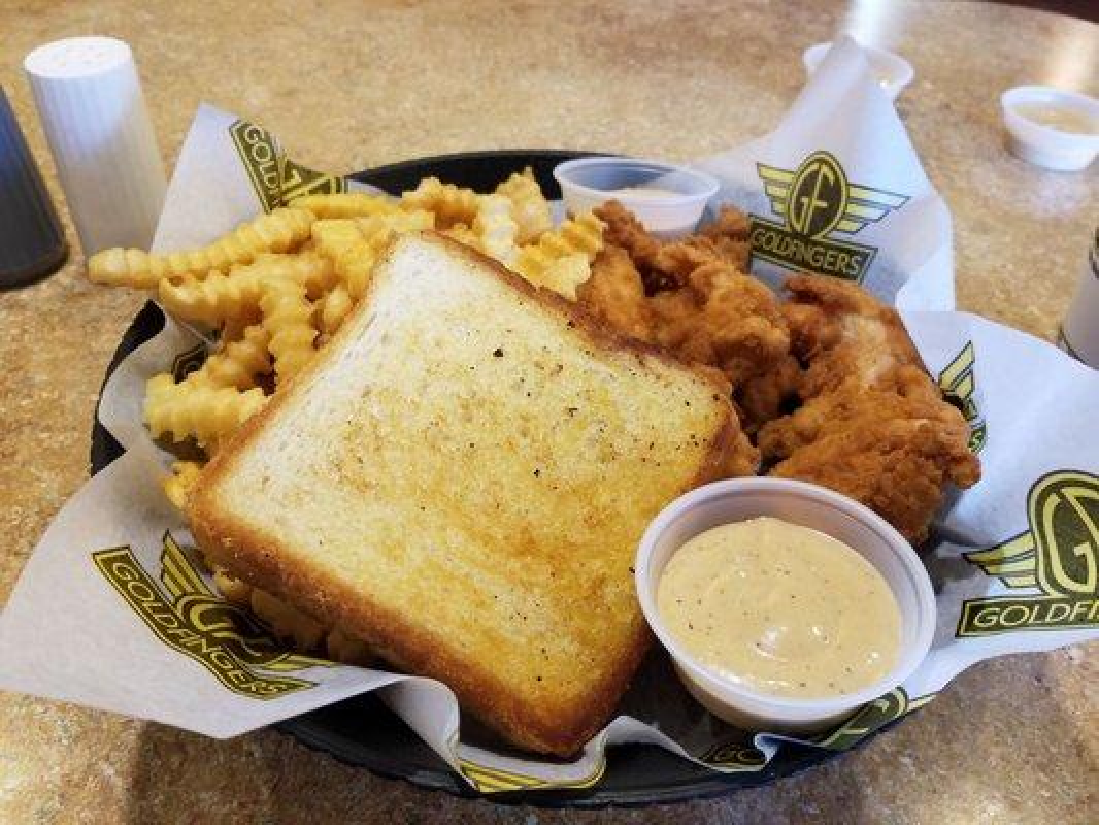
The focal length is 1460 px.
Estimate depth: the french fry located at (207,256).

39.6 cm

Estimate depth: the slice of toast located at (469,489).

34.9 cm

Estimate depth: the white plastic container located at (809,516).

34.7 cm

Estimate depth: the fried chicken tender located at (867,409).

37.3 cm

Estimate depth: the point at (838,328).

39.9 cm

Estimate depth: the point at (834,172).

43.3 cm

